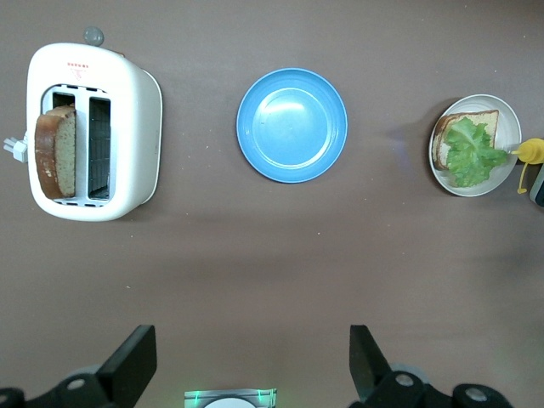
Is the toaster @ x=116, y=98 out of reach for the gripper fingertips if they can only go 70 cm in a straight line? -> Nope
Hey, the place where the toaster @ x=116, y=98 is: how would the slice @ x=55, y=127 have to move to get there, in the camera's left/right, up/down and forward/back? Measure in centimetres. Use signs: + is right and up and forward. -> (+4.4, +4.8, +4.8)
